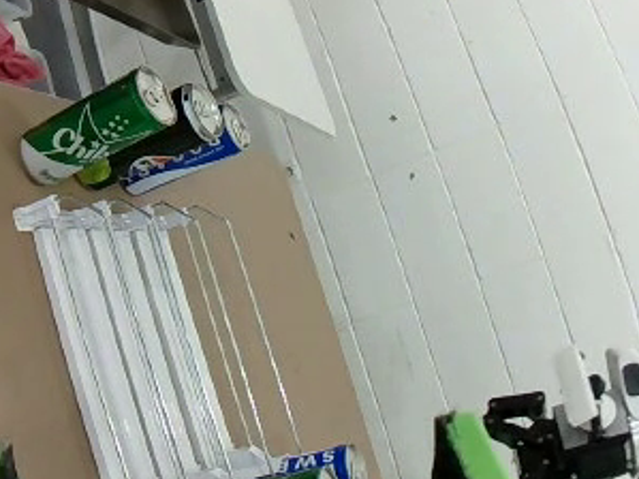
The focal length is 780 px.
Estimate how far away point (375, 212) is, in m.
2.15
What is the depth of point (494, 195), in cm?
203.9
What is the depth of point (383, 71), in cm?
217.3
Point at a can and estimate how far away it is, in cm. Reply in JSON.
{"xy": [131, 107], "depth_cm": 58.1}
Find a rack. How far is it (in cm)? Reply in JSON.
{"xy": [150, 285], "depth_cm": 73.2}
